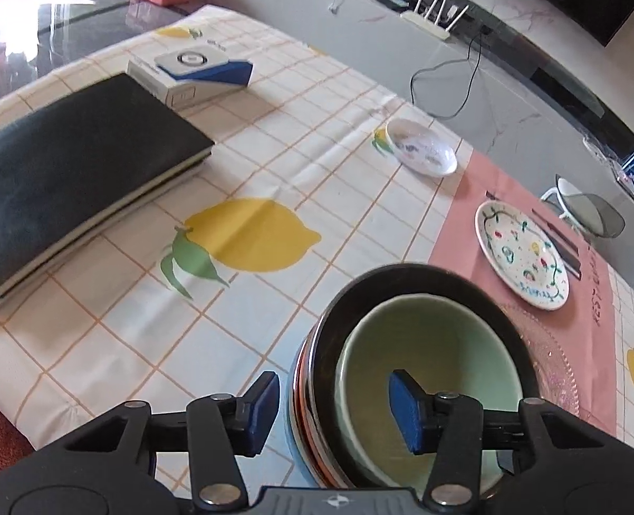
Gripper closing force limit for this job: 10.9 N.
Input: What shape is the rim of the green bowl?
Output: Round
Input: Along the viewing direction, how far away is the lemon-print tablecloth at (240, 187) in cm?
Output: approx. 31.9 cm
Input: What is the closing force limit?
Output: 10.9 N
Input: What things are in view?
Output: Bowls, plates, a book, a small box, cutlery, a tablecloth and a gripper
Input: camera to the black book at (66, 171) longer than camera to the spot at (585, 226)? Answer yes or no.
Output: no
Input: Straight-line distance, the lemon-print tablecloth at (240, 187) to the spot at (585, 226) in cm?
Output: approx. 123.6 cm
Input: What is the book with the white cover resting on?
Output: The book's cover is black, not white, and it rests on the tablecloth.
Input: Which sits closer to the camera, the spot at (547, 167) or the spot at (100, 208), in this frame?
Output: the spot at (100, 208)
